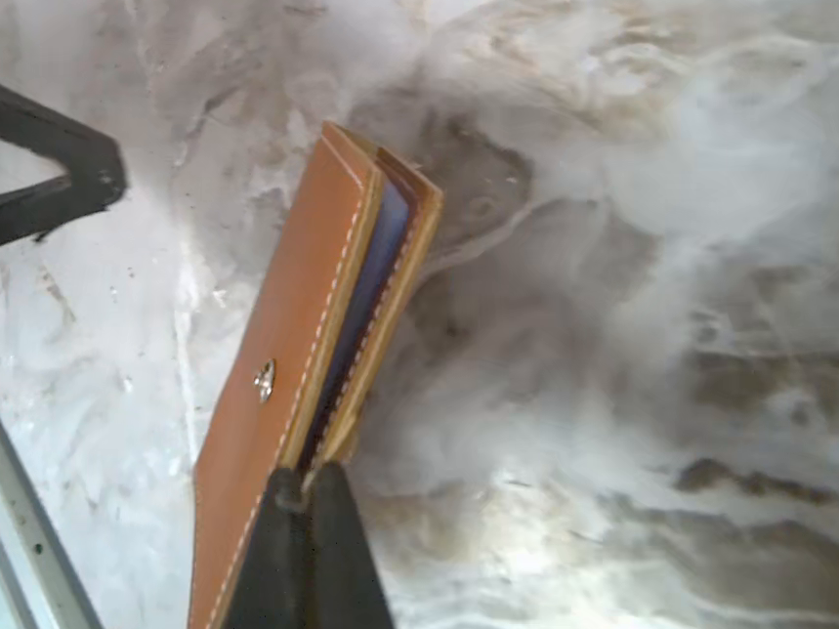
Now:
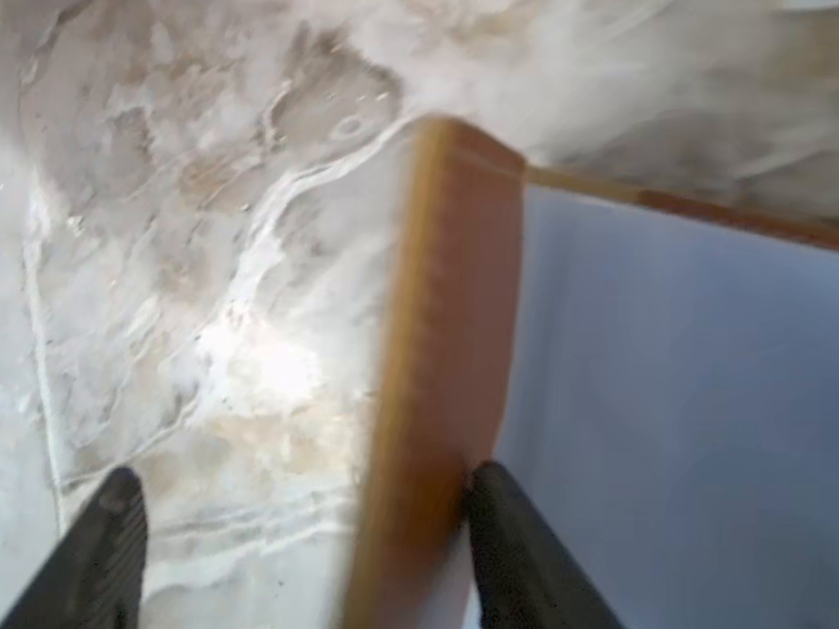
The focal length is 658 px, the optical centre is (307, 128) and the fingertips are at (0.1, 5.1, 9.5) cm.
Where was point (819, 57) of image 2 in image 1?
out of view
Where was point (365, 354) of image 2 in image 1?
[503, 441]
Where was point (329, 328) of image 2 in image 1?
[465, 411]
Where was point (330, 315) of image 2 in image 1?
[466, 398]
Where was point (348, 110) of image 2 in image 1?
[478, 192]
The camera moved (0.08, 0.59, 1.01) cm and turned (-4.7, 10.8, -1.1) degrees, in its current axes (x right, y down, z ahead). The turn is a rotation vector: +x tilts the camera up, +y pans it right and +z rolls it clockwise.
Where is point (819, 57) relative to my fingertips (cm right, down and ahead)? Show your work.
Match in image 1: out of view, so can't triangulate
Estimated depth ≈ 12.0 cm
Right of the camera = (x − centre x) × depth / focal length = (819 − 307) × 12.0 / 658 = 9.3 cm
Down from the camera = (y − centre y) × depth / focal length = (57 − 128) × 12.0 / 658 = -1.3 cm
From the fingertips = (right, down, depth) − fingertips = (9.3, -1.3, 12.0) − (0.1, 5.1, 9.5) = (9.2, -6.4, 2.5) cm
Is that point where the fingertips would close? no
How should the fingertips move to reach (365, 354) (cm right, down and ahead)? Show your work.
Match in image 1: (503, 441)
Lens distortion: small, but non-square pixels can throw off triangulation
Estimated depth ≈ 15.1 cm
Right of the camera ≈ 1.3 cm
Down from the camera ≈ 4.9 cm
From the fingertips = (right, down, depth) − fingertips = (1.3, 4.9, 15.1) − (0.1, 5.1, 9.5) = (1.2, -0.2, 5.6) cm
Is that point where the fingertips would close? no
